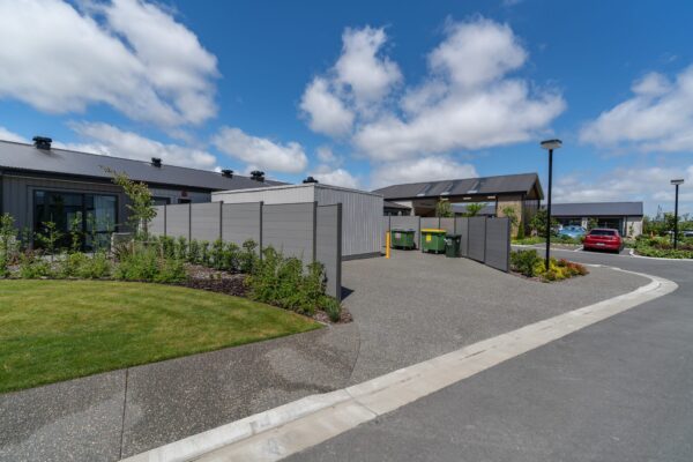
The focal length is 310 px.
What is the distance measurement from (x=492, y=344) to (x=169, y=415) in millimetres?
4594

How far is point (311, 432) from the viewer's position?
112 inches

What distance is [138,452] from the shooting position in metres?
2.52

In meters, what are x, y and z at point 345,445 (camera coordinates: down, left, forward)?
(1.87, 0.01, 2.70)

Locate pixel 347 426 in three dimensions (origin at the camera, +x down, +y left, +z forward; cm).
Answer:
(187, -1, 295)

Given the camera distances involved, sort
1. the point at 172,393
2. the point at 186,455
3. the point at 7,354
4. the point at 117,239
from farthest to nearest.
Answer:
the point at 117,239, the point at 7,354, the point at 172,393, the point at 186,455

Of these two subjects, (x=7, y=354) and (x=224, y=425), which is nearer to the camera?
(x=224, y=425)

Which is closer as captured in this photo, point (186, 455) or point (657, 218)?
point (186, 455)

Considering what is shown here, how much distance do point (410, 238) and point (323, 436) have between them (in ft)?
54.8

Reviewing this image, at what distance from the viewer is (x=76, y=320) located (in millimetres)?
5203

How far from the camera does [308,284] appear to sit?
21.5 feet

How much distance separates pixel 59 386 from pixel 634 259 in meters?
24.2

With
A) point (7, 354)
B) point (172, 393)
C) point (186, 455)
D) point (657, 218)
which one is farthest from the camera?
point (657, 218)

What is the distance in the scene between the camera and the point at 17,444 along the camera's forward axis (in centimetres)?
254

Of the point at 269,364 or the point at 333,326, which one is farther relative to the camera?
the point at 333,326

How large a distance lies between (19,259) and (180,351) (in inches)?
388

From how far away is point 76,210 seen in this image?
47.4 ft

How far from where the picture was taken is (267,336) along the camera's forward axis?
193 inches

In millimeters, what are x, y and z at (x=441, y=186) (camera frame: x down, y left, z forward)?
(-5928, -12703, 41125)

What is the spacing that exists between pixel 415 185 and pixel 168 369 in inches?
1751

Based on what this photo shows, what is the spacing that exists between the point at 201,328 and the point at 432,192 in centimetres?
3855

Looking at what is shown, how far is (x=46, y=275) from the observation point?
28.0 ft

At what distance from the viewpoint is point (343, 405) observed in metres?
3.28
